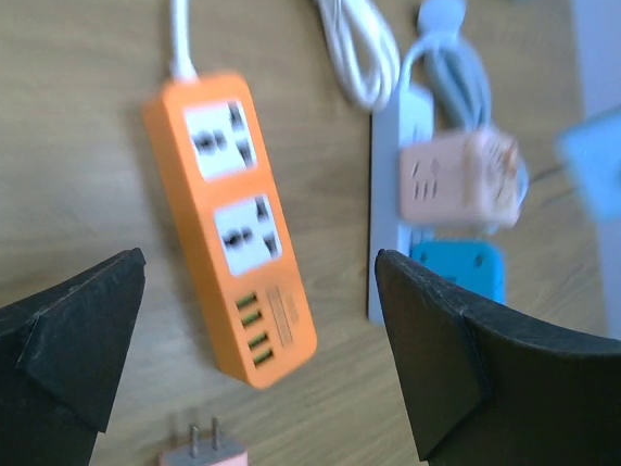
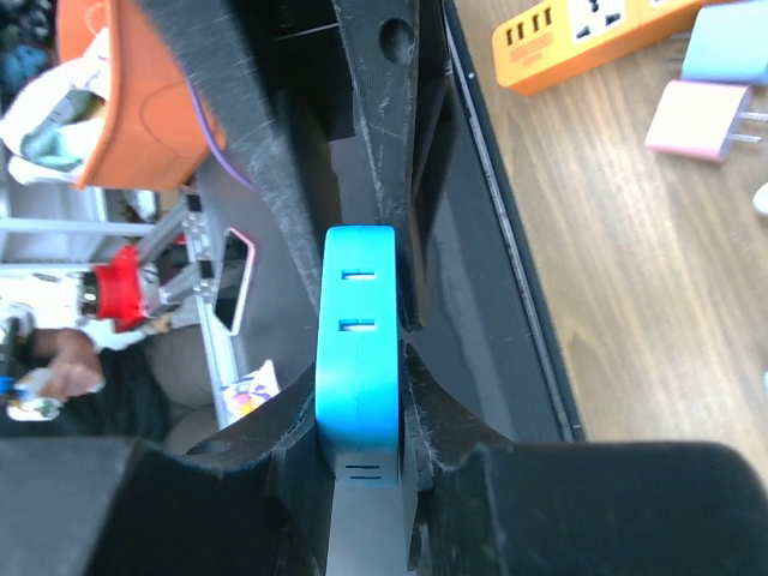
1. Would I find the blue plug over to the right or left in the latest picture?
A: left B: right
B
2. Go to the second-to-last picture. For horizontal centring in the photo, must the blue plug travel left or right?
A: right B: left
B
